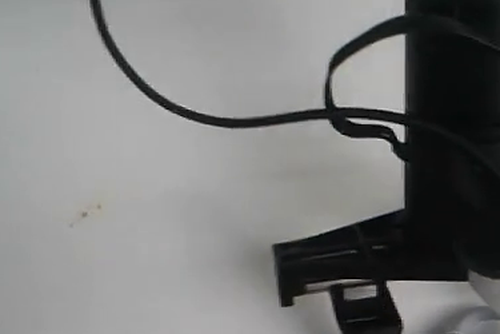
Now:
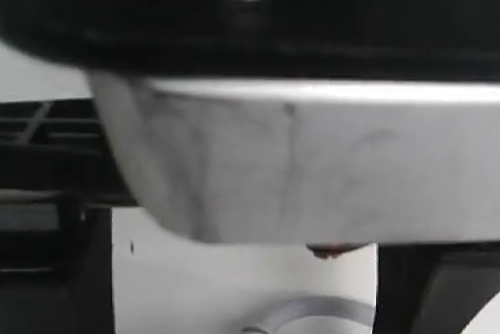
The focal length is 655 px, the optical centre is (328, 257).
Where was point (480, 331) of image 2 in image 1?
out of view
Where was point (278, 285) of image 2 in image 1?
[458, 302]
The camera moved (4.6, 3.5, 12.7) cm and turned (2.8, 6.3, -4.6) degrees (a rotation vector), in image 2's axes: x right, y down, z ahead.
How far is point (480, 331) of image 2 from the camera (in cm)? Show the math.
Match in image 1: out of view, so can't triangulate
Depth by eye ≈ 23.1 cm
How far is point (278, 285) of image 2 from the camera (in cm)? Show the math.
Match in image 1: (458, 302)
Lens distortion: small
Corrected for the turn = (458, 302) rotated by (-2.8, -6.3, 4.6) degrees = (380, 341)
Parallax in x = 380 - 278 = 102 px
Pixels from centre = 380 - 328 = 52 px
Depth = (focal length × move right - pixels from centre × move ahead) / parallax = (655 × 4.6 - 52 × 12.7) / 102 = (3013 - 660.4) / 102 = 2352.6 / 102 = 23.1 cm
